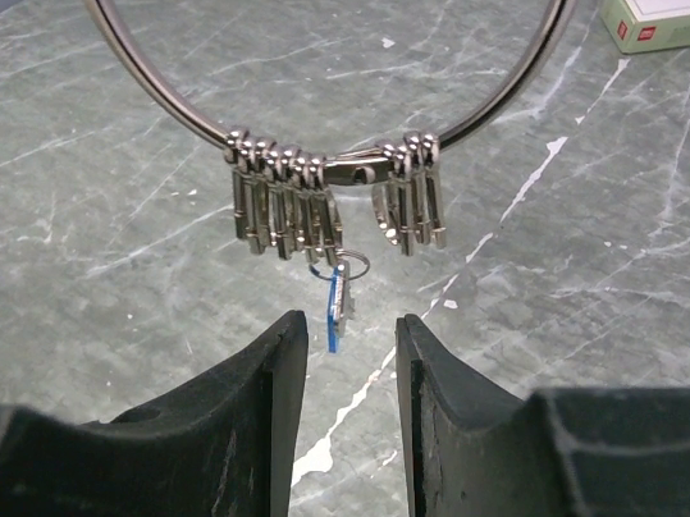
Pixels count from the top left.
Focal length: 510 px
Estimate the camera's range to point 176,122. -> 417 millimeters
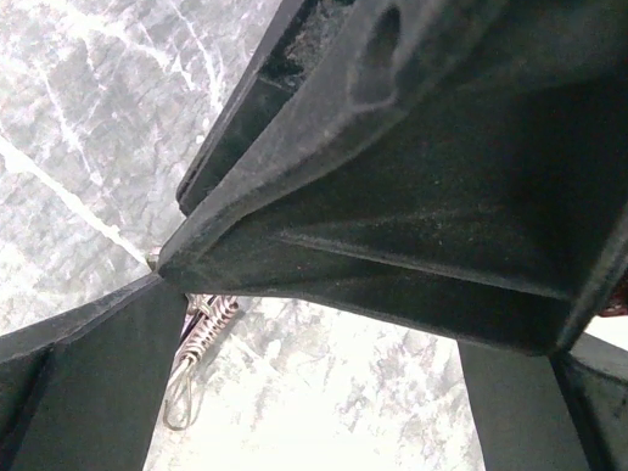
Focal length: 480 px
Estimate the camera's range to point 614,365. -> 78 millimeters
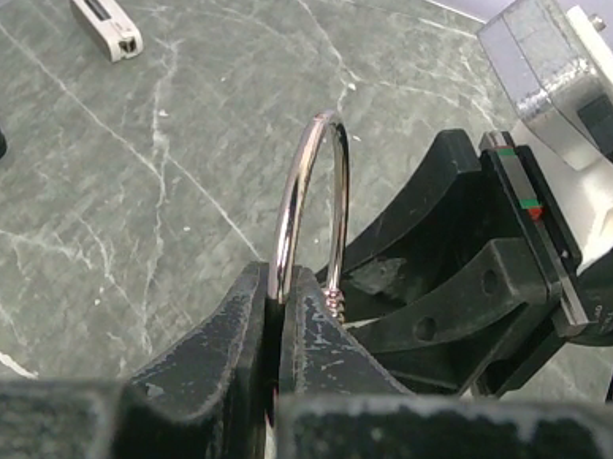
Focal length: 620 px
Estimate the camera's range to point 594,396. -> 457 millimeters
